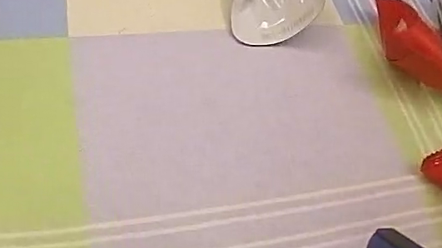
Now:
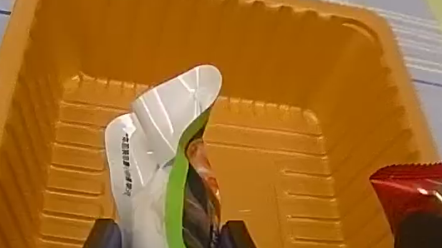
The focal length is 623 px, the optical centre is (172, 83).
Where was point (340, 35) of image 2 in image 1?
out of view
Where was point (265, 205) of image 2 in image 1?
out of view
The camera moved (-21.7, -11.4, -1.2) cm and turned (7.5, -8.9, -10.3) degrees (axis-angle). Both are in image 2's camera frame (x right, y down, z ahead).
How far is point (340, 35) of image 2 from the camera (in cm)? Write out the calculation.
In image 1: out of view, so can't triangulate
Depth by eye ~ 35.9 cm
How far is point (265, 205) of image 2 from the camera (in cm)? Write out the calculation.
In image 1: out of view, so can't triangulate
Depth by eye ~ 32.4 cm
